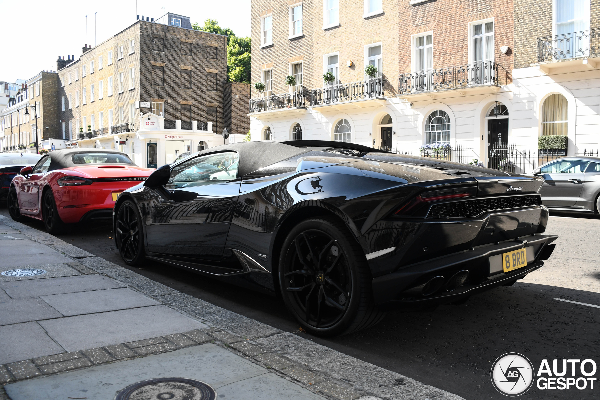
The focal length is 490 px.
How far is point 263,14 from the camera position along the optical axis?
30.2 m

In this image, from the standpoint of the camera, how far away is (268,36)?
1190 inches

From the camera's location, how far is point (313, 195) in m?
3.21

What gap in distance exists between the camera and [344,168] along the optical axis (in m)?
3.25

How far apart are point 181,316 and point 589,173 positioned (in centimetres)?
1115

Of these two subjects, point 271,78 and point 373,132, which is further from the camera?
point 271,78

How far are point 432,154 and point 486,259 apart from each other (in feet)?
63.8

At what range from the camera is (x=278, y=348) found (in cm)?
299

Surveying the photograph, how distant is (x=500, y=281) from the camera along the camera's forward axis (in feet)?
10.4

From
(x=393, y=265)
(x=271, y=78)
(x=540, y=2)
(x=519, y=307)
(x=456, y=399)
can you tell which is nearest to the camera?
(x=456, y=399)

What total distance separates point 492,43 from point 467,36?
106 centimetres

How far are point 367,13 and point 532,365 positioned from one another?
24223mm

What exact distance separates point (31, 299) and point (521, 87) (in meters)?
19.8

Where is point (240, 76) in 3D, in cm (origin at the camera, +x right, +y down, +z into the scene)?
(-640, -1332, 5266)

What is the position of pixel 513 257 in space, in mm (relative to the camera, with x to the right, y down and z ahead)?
(1405, 377, 3211)

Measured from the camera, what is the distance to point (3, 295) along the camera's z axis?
13.0 feet

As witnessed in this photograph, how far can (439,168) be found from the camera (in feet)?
11.0

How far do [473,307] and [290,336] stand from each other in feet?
5.33

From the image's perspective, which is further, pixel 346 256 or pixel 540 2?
pixel 540 2

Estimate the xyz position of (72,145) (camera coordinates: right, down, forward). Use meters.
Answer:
(-25.99, -6.25, 55.72)

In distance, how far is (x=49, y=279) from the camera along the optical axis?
4562 mm

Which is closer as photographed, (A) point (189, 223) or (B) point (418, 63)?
(A) point (189, 223)

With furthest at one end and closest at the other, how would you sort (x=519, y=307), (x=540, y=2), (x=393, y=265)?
(x=540, y=2) > (x=519, y=307) > (x=393, y=265)
